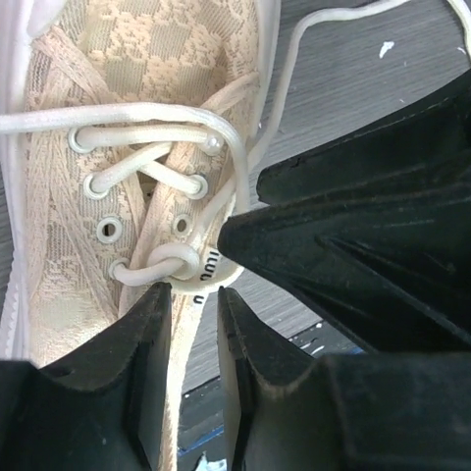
Taken left-right from the claw, the shoe at x=128, y=78 is located 0.8 in to the left.
Depth-wise, along the approach, the shoe at x=128, y=78 lies in front of the fingers by 1.7 in.
